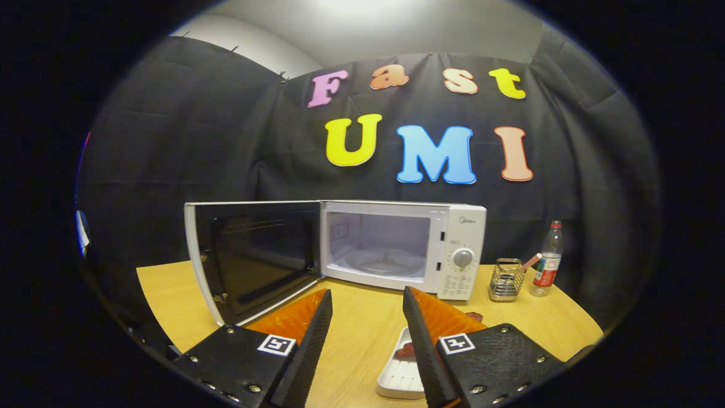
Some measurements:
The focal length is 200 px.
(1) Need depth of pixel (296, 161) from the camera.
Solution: I'd estimate 42.4 inches.
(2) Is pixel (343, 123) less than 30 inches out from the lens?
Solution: Nope.
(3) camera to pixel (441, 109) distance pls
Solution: I'd estimate 31.9 inches.
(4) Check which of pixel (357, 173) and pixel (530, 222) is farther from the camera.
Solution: Pixel (357, 173) is further away.
